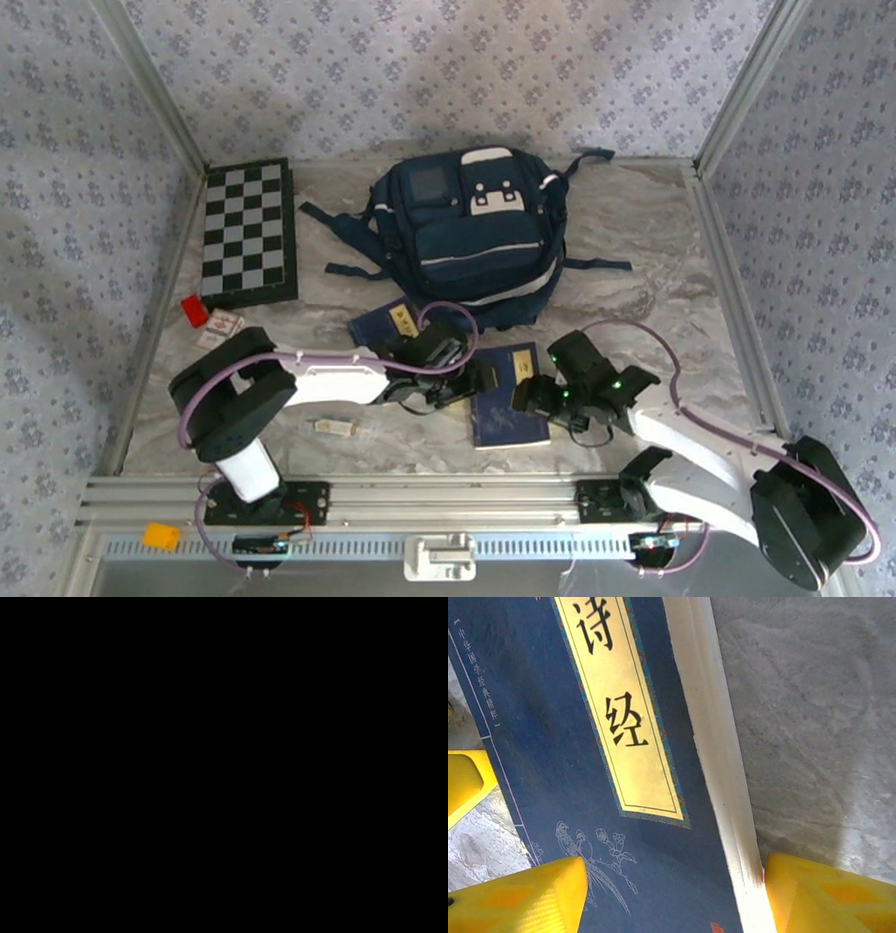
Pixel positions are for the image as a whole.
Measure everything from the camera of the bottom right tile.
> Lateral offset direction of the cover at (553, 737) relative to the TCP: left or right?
Left
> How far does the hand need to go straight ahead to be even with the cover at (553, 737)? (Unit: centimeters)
3.6 centimeters
